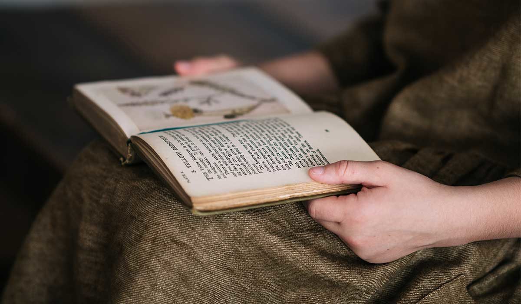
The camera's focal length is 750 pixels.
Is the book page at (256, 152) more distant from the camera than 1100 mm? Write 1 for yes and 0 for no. 0
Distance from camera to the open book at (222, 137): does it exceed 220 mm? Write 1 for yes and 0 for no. 1
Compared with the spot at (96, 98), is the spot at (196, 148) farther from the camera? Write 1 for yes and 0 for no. 0
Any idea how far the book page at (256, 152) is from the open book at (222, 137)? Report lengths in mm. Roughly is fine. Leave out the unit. 29
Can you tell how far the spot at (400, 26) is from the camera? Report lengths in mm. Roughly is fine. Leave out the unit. 722
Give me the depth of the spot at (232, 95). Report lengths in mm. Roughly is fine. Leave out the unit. 631
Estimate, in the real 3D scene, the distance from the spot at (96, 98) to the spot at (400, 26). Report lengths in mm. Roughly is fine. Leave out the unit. 308
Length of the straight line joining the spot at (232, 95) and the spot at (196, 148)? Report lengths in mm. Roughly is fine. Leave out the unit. 146
